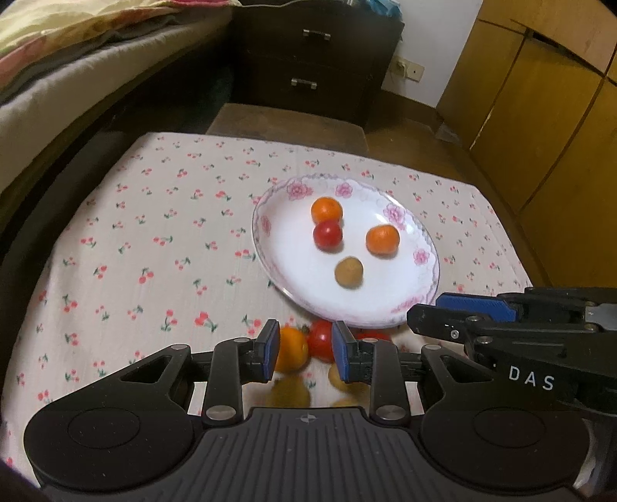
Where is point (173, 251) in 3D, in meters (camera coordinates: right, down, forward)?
(-0.123, -0.009, 0.245)

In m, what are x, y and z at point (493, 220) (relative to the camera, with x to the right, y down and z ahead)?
(0.310, -0.067, 0.407)

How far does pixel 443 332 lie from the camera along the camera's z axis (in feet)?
0.484

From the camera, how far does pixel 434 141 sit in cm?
126.2

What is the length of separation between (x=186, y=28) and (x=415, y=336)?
0.652m

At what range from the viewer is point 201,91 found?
644 mm

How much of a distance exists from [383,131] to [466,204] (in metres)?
0.886

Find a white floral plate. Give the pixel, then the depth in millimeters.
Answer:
(293, 270), 254 millimeters

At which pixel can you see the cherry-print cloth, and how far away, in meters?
[154,239], 0.246 meters

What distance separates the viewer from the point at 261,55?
0.807 m

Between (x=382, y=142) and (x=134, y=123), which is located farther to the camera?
(x=382, y=142)

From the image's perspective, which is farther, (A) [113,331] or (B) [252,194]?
(B) [252,194]

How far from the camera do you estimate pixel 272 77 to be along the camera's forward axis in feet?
2.869

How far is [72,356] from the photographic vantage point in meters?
0.156

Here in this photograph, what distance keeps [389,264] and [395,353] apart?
0.670 feet

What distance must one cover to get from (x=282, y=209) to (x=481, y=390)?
0.251 metres

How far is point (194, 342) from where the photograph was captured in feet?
0.661

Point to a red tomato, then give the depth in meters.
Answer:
[327,234], 0.269 meters

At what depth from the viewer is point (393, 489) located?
37 mm

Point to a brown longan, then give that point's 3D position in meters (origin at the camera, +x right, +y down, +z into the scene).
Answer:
(348, 272), at (0.035, 0.010, 0.249)

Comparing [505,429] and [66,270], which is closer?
[505,429]
